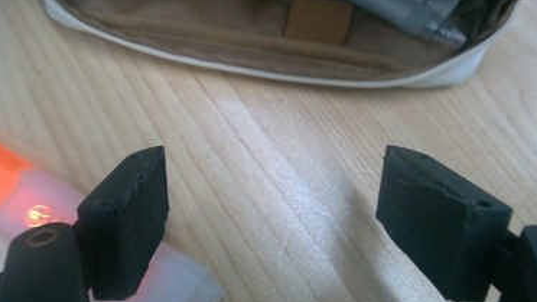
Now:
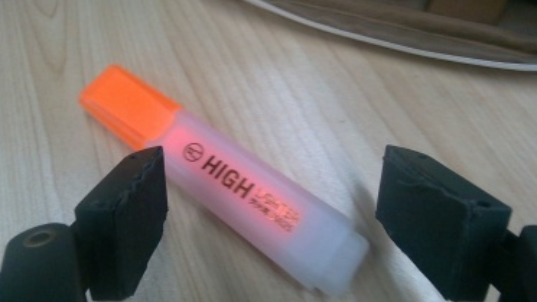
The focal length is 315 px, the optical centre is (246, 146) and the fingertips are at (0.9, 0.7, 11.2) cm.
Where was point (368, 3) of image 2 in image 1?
[226, 31]
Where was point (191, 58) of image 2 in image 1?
[52, 104]
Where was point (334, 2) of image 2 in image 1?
[193, 32]
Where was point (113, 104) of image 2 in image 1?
out of view
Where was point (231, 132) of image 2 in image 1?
[93, 182]
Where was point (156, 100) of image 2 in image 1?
out of view
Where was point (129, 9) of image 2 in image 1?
out of view
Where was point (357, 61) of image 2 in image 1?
[223, 90]
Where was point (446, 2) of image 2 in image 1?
[299, 24]
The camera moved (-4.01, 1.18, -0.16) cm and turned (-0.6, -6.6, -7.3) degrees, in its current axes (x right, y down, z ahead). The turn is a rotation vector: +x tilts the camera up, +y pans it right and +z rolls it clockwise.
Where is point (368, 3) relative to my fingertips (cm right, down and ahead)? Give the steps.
In image 1: (226, 31)
Lens distortion: small
Without the rotation = (226, 31) rotated by (0.6, 6.6, 7.3) degrees = (277, 28)
Shift in x = 277 - 368 = -91 px
Pixels from centre = 277 - 246 = 31 px
Depth = (focal length * move right - pixels from centre * move ahead) / shift = (315 * (-4.01) - 31 * (-0.16)) / (-91) = (-1263.15 - (-4.96)) / (-91) = -1258.19 / (-91) = 13.8 cm
Right of the camera = (x - centre x) * depth / focal length = (368 - 246) * 13.8 / 315 = 5.3 cm
Down from the camera = (y - centre y) * depth / focal length = (3 - 146) * 13.8 / 315 = -6.3 cm
Offset = (right, down, depth) - fingertips = (5.3, -6.3, 13.8) - (0.9, 0.7, 11.2) = (4.4, -7.0, 2.6) cm
Between the fingers? no
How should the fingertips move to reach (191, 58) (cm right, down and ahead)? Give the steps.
In image 1: (52, 104)
Lens distortion: small
Without the rotation = (52, 104) rotated by (0.6, 6.6, 7.3) degrees = (105, 83)
Shift in x = 105 - 191 = -86 px
Pixels from centre = 105 - 246 = -141 px
Depth = (focal length * move right - pixels from centre * move ahead) / shift = (315 * (-4.01) - (-141) * (-0.16)) / (-86) = (-1263.15 - 22.56) / (-86) = -1285.71 / (-86) = 15.0 cm
Right of the camera = (x - centre x) * depth / focal length = (191 - 246) * 15.0 / 315 = -2.6 cm
Down from the camera = (y - centre y) * depth / focal length = (58 - 146) * 15.0 / 315 = -4.2 cm
Offset = (right, down, depth) - fingertips = (-2.6, -4.2, 15.0) - (0.9, 0.7, 11.2) = (-3.5, -4.9, 3.8) cm
Between the fingers? no
